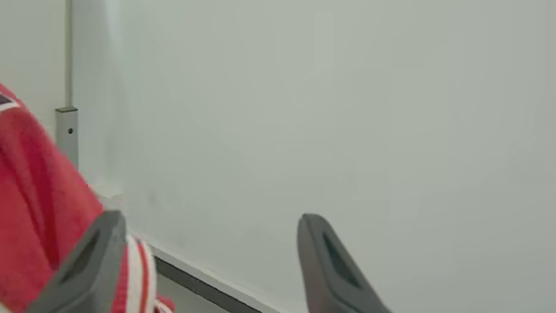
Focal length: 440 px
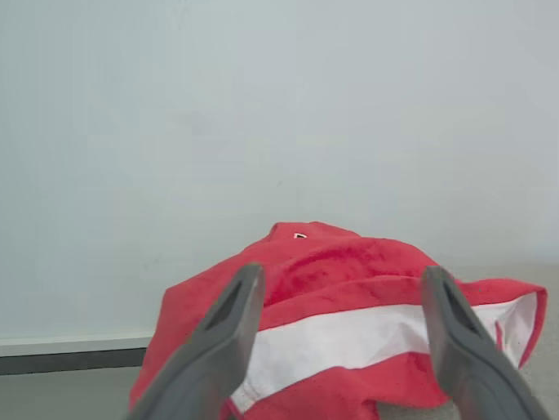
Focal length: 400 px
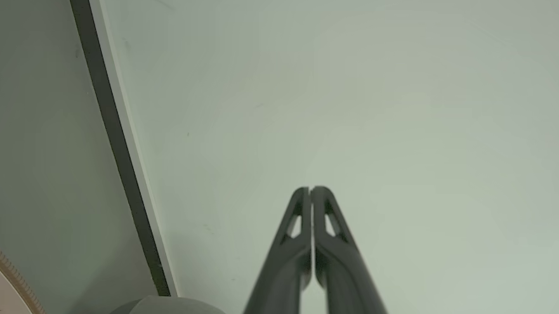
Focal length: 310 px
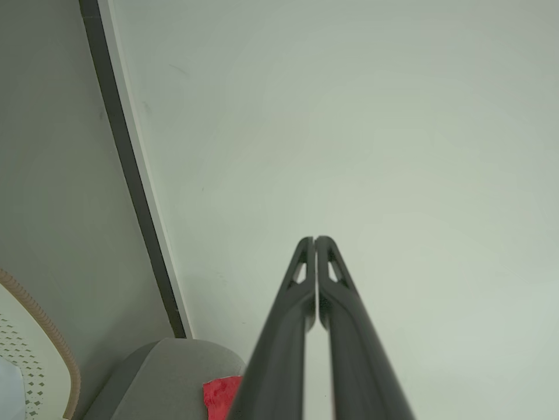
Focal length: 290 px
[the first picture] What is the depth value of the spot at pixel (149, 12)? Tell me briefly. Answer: Maybe 89.8 centimeters.
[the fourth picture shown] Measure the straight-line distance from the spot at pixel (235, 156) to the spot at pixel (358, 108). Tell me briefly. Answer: roughly 31.4 centimeters
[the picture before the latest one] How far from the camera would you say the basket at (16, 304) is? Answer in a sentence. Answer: That's 39.7 centimeters.
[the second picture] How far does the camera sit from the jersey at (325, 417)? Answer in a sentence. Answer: Its depth is about 20.8 centimeters.
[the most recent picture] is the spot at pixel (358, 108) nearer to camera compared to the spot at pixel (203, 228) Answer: yes
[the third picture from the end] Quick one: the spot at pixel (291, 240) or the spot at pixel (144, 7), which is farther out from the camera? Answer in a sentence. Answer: The spot at pixel (144, 7) is more distant.
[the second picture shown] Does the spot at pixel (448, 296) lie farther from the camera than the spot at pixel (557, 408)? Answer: no
